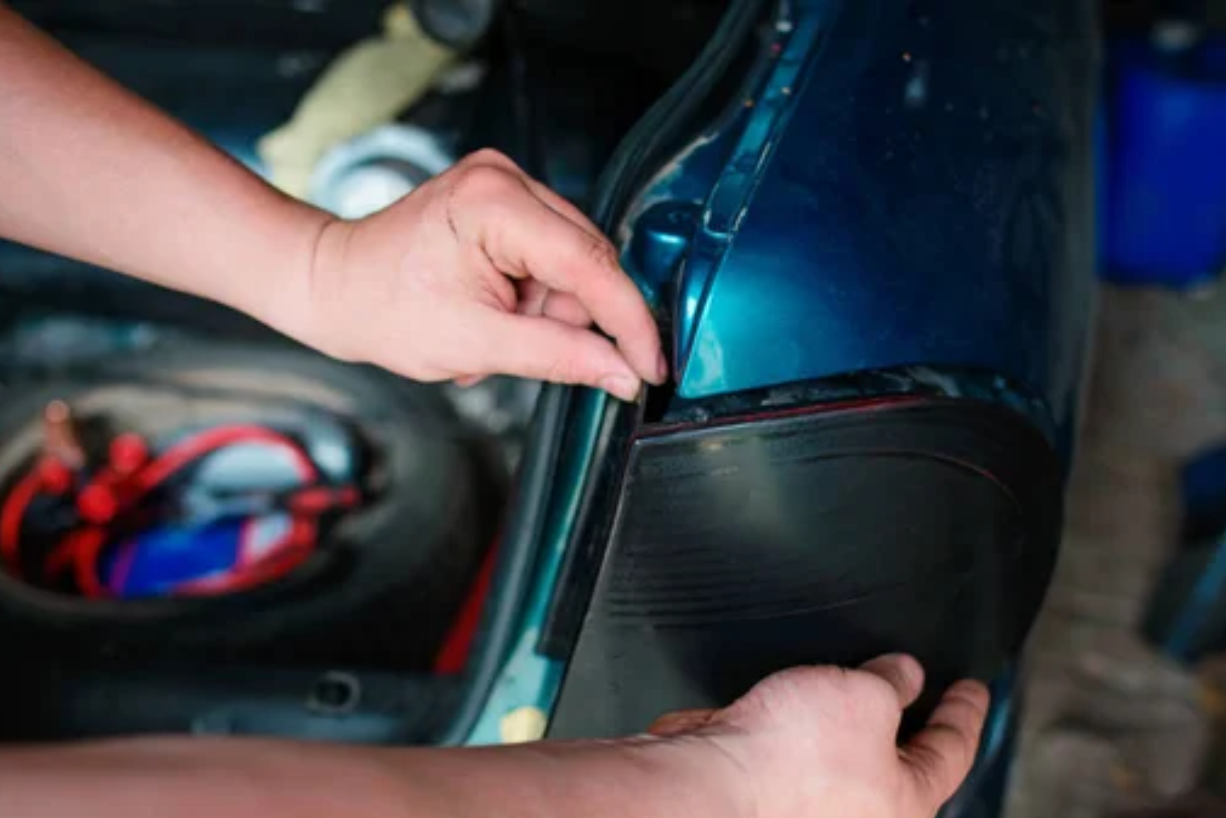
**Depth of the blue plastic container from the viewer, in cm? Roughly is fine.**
165 centimeters.

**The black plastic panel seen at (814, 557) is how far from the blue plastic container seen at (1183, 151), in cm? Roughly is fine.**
122 centimeters.

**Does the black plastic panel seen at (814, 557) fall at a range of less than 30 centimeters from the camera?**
Nope.

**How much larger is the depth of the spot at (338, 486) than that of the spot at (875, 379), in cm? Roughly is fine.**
35 centimeters.

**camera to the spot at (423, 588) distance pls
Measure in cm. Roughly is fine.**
87 centimeters.

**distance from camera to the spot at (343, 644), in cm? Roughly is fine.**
84 centimeters.

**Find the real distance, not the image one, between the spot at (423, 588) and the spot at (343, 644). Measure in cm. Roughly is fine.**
6 centimeters.

